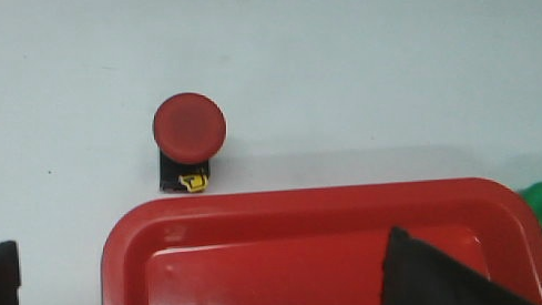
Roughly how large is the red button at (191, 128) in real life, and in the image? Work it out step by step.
Actual size: about 3.8 cm
Endpoints: (153, 128), (225, 128)
Size in the image = 225 - 153 = 72 px
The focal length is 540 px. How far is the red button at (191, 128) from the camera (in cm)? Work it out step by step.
Depth = focal length * actual size / size in the image = 540 * 3.8 / 72 = 28.5 cm
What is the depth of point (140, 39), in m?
0.380
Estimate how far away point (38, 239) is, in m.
0.327
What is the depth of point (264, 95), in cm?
37.7
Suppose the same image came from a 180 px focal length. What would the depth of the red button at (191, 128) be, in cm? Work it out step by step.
Depth = focal length * actual size / size in the image = 180 * 3.8 / 72 = 9.5 cm
